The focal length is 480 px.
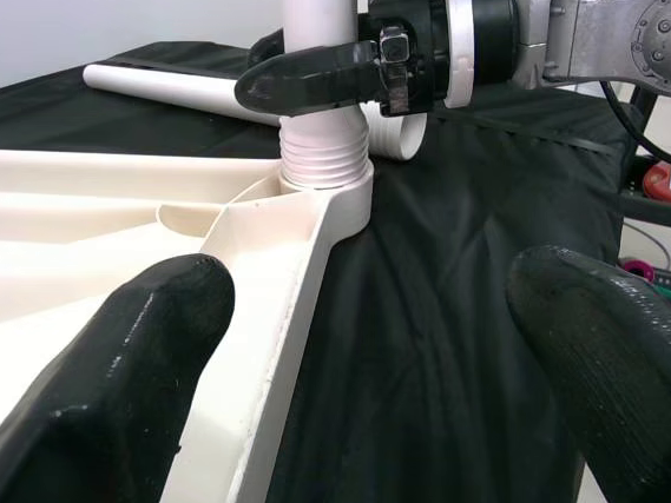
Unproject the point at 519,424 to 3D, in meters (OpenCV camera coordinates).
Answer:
(0.068, 0.064, 0.178)

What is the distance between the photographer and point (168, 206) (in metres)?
0.251

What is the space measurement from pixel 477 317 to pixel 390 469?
0.084 meters

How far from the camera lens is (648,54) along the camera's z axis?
0.203 metres

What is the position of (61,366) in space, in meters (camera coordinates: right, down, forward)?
(-0.035, 0.015, 0.060)

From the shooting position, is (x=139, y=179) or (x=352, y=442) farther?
(x=139, y=179)

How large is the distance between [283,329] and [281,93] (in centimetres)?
11.0

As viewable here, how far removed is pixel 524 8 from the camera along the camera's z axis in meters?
0.206

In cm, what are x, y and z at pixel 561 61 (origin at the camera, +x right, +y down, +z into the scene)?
(10.3, -8.6, 21.6)

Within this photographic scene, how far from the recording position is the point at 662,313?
0.067 m

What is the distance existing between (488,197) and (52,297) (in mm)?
252

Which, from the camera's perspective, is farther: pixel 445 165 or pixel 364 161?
pixel 445 165

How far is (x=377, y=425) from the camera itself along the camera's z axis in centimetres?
17.9

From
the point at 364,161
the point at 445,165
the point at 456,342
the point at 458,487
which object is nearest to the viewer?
the point at 458,487

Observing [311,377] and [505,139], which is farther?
[505,139]

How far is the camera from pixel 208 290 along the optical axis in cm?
8.9

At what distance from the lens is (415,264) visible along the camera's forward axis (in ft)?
0.824

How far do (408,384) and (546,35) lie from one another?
0.530 feet

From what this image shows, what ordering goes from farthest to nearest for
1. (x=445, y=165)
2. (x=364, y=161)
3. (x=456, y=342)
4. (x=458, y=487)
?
(x=445, y=165) → (x=364, y=161) → (x=456, y=342) → (x=458, y=487)

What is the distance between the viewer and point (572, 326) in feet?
0.259

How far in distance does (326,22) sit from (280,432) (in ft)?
0.572

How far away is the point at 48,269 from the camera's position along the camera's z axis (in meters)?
0.236

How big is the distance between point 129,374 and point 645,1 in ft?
0.771
